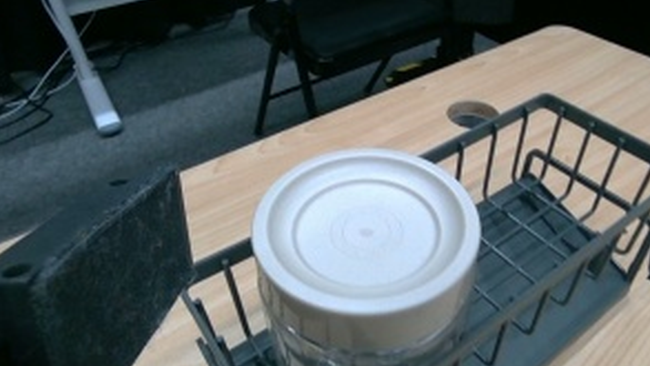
For a 0.15 m opening, is the white lid narrow enough? Answer in JSON. -> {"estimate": true}
